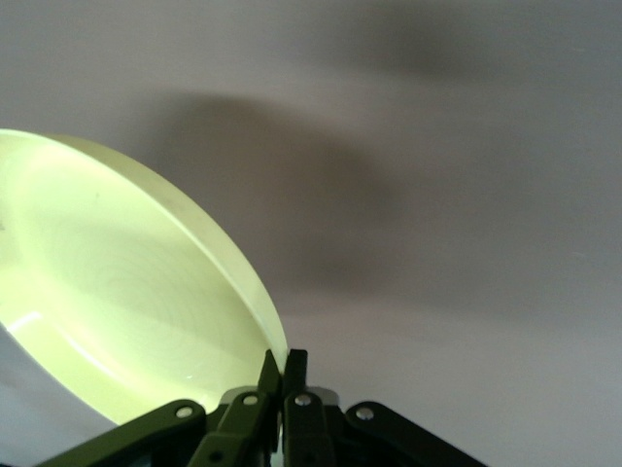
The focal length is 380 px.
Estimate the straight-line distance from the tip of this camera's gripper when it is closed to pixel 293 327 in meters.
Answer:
0.192

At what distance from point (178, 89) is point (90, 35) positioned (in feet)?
0.204

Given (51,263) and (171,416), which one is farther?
(51,263)

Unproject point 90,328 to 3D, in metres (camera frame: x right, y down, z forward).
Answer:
(-0.120, 0.050, 0.201)

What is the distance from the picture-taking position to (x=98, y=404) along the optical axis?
0.211 meters

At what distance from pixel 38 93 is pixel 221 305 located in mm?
235

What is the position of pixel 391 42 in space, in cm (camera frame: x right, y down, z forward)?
(4.3, -10.7, 20.7)

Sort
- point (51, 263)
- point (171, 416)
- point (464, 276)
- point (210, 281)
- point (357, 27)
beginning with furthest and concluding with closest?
1. point (464, 276)
2. point (357, 27)
3. point (51, 263)
4. point (210, 281)
5. point (171, 416)

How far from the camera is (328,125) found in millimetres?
240

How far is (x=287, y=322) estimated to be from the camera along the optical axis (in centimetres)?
35.2

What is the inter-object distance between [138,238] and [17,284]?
0.090m

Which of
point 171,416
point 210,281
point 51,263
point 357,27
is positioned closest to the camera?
point 171,416

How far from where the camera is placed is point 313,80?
0.227 m

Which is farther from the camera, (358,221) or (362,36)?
(358,221)

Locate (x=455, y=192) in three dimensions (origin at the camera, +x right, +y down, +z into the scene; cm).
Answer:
(9.4, -2.8, 24.9)

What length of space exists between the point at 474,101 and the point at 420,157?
0.044 m

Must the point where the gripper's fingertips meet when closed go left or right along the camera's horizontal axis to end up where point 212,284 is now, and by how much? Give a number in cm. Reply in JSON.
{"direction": "left", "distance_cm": 3.0}

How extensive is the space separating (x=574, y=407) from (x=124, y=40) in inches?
18.43

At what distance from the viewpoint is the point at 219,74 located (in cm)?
23.6

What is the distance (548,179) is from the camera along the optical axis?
23.2 cm

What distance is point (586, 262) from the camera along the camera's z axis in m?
0.259

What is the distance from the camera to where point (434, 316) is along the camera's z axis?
0.313m

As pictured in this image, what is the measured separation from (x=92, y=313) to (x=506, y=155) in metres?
0.252

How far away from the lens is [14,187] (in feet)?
0.507

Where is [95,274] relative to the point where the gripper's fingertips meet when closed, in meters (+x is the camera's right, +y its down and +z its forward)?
(-0.090, -0.041, 0.010)

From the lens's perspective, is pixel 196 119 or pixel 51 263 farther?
pixel 196 119

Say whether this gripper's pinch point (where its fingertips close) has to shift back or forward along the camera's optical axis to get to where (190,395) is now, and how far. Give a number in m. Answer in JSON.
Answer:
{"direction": "forward", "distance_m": 0.042}
